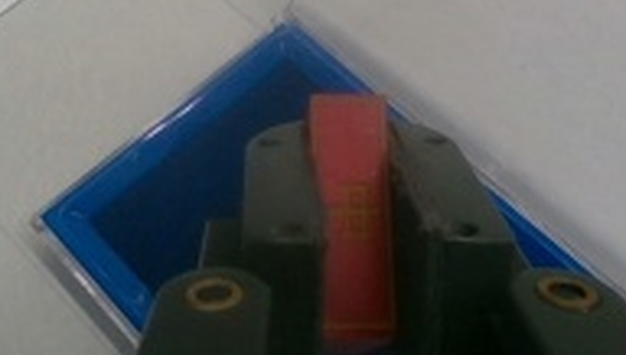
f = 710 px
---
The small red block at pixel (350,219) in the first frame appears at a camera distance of 97 mm.
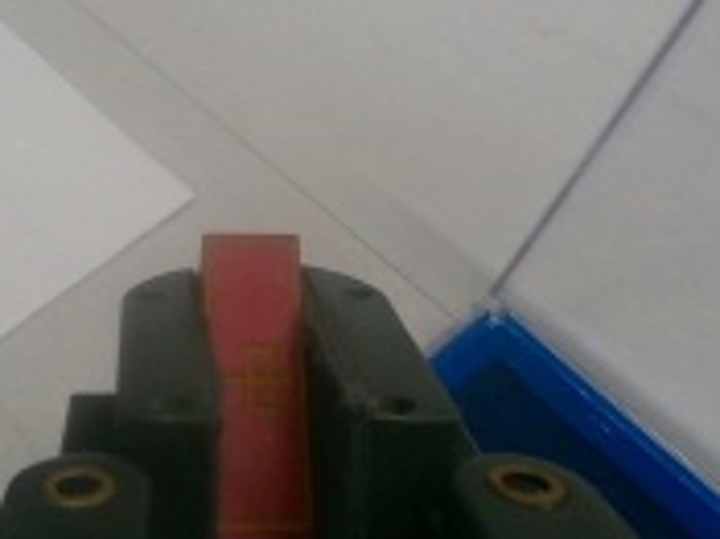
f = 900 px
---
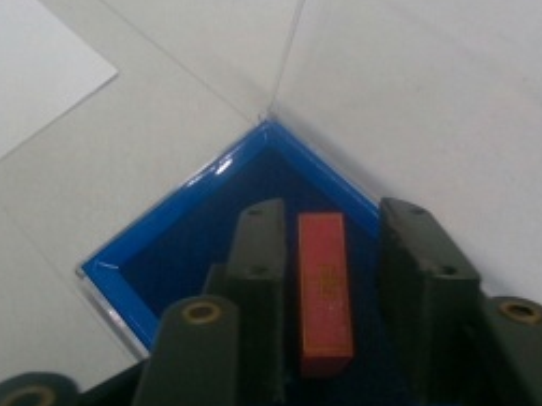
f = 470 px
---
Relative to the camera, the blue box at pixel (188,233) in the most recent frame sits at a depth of 152 mm.
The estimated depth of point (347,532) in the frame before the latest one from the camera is 79 mm.
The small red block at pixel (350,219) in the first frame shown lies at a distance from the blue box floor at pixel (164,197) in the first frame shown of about 83 mm.
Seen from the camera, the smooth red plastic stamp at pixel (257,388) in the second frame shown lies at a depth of 95 mm.
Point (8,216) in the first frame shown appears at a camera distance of 183 mm.
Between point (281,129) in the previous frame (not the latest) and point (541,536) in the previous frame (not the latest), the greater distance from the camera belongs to point (281,129) in the previous frame (not the latest).
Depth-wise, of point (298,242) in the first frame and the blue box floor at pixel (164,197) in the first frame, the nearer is point (298,242) in the first frame.
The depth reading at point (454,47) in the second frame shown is 259 mm.
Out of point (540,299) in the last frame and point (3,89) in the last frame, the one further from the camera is point (3,89) in the last frame.
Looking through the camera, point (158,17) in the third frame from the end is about 210 mm away.
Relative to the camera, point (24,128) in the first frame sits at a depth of 193 mm.
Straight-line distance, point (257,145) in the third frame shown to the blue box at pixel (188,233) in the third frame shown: 39 mm.
